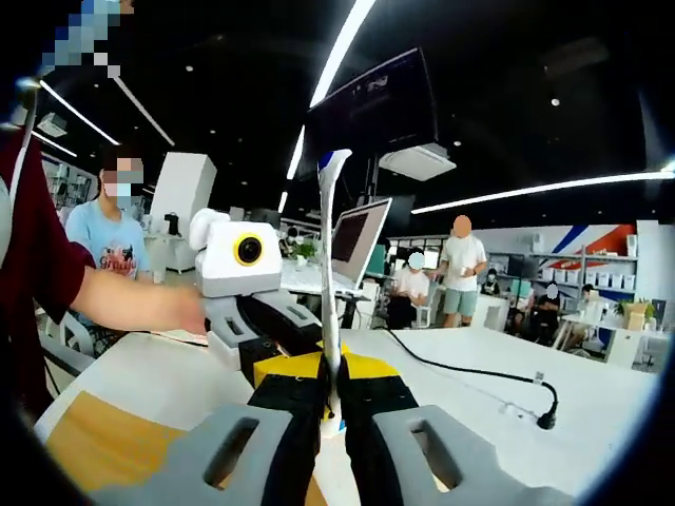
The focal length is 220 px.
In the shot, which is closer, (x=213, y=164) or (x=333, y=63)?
(x=333, y=63)

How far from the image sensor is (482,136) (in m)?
2.290

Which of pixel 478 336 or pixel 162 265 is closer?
pixel 478 336

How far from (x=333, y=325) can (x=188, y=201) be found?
443.9cm

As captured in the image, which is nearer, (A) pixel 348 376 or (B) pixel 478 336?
(A) pixel 348 376

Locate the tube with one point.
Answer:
(327, 264)

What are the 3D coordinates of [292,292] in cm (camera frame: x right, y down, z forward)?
(-9.3, 8.6, 48.1)

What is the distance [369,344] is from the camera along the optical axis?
50.3 centimetres

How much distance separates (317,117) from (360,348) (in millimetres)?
851

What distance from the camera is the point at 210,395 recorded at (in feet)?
0.637

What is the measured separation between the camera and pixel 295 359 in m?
0.097

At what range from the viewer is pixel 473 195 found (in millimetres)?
3751

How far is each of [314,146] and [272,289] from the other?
75.2cm

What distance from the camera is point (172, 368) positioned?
21.3cm

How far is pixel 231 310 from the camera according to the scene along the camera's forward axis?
162 mm

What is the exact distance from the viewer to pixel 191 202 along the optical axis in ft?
11.340

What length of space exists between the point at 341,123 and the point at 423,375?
0.773m

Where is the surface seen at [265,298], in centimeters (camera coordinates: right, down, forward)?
(-6.2, 4.0, 18.9)

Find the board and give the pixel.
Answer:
(116, 443)
